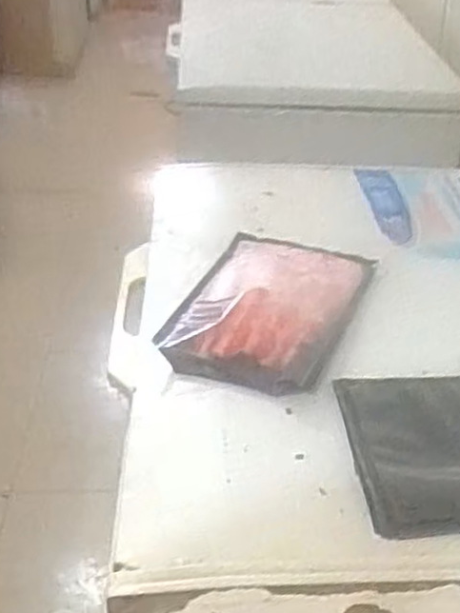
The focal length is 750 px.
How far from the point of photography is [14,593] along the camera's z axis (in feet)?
5.932

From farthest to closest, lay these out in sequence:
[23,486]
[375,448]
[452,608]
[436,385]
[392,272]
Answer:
[23,486]
[392,272]
[436,385]
[375,448]
[452,608]

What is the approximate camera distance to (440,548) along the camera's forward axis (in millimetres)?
633

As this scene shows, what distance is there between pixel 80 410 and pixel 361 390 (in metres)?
1.640

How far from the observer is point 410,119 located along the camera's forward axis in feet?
5.422

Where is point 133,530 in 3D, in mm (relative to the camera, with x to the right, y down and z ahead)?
(-83, 193, 653)

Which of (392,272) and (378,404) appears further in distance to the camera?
(392,272)

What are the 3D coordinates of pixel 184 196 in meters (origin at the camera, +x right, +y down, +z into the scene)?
(-0.067, -0.163, 1.125)

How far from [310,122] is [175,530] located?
4.051ft

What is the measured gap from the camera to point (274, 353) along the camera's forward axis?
0.829m

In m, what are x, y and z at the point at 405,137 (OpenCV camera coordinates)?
(0.394, -0.380, 1.677)

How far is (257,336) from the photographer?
0.842 m

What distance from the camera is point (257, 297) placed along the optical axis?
2.885ft

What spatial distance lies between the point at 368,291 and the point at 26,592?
1.299 m

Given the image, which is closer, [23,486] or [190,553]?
[190,553]

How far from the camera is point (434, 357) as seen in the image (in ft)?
2.735

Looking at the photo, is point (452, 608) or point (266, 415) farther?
point (266, 415)

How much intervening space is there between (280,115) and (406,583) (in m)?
1.259

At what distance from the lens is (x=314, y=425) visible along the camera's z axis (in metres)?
0.750

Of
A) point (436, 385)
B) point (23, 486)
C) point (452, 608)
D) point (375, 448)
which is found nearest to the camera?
point (452, 608)

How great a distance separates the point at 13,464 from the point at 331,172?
1.353 m

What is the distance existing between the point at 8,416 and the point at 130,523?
66.29 inches

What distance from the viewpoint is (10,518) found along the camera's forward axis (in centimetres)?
197.3
